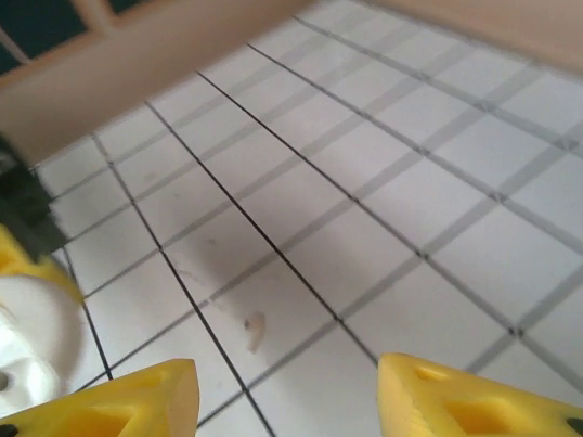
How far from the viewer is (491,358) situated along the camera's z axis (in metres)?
0.333

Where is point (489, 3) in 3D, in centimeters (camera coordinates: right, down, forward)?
(27.2, -29.5, 59.5)

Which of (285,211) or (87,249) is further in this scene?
(87,249)

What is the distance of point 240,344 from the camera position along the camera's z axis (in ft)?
1.266

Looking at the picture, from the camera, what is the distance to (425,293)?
379 mm

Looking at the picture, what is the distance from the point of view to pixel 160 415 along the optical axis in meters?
0.067

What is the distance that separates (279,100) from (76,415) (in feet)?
1.904

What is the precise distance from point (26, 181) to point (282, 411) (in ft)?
0.830

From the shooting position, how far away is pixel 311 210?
46.8cm

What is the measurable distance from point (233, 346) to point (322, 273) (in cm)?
10.7

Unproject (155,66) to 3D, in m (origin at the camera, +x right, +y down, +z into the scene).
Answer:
(-0.237, -0.264, 0.735)

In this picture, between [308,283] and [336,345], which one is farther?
[308,283]

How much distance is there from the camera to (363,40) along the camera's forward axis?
2.180ft

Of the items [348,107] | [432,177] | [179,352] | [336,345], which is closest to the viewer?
[336,345]

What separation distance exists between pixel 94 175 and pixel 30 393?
51.5 cm

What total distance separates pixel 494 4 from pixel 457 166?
28.5 cm

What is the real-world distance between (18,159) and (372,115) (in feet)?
1.414

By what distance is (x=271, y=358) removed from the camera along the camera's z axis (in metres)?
0.371

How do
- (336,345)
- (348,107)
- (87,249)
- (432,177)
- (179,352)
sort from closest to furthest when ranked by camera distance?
(336,345) < (179,352) < (432,177) < (87,249) < (348,107)

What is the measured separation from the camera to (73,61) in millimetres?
662

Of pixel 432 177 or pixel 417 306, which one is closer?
pixel 417 306

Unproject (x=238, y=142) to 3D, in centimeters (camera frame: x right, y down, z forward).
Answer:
(-7.1, -10.2, 57.3)

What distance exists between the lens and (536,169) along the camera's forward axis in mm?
437
